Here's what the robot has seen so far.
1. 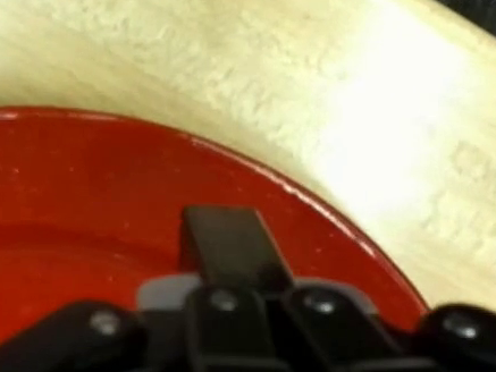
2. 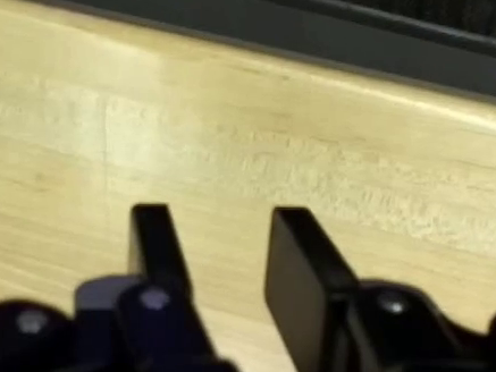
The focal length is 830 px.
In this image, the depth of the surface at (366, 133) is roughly 12.6 inches.
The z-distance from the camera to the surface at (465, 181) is 12.9 inches.
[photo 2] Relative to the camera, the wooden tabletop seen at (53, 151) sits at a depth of 12.6 inches.
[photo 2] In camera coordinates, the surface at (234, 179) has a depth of 12.8 inches.
